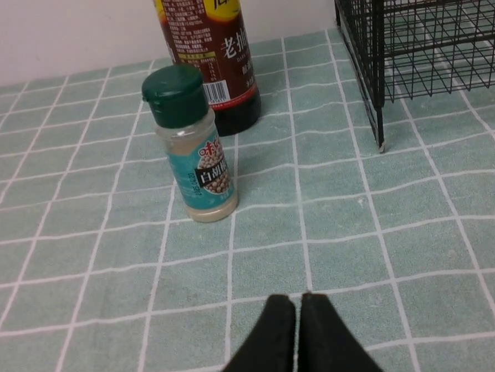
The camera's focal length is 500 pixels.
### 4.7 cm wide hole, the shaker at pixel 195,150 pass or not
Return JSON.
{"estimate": true}

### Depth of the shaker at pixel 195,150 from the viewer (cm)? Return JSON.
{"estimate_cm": 30.9}

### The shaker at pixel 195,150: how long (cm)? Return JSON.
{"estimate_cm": 10.6}

